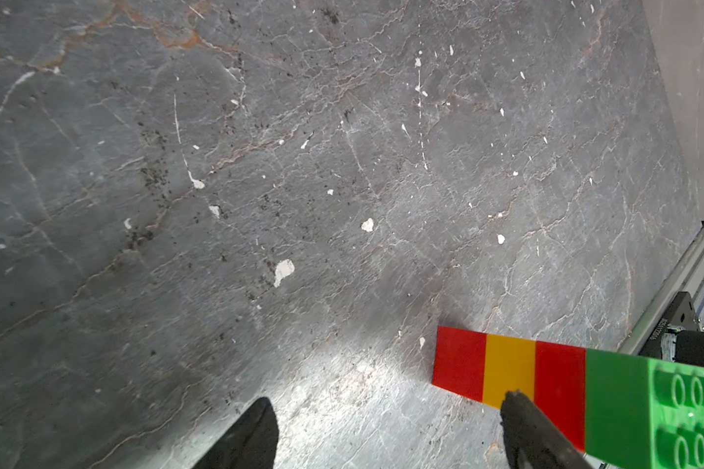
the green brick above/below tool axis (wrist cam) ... down by 0.6 centimetres
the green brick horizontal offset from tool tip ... right by 7.9 centimetres
